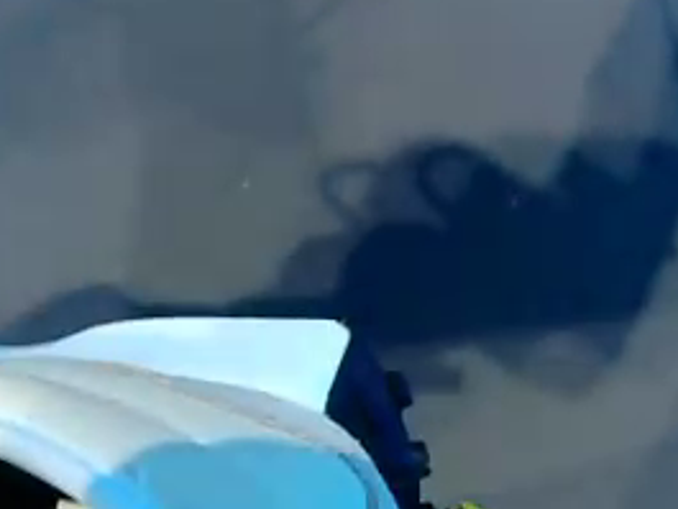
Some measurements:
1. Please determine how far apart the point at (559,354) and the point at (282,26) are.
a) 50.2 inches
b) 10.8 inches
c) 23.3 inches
b)
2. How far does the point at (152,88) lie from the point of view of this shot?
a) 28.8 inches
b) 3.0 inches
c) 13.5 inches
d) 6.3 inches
c)
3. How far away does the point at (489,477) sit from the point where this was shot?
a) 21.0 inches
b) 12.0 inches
b)
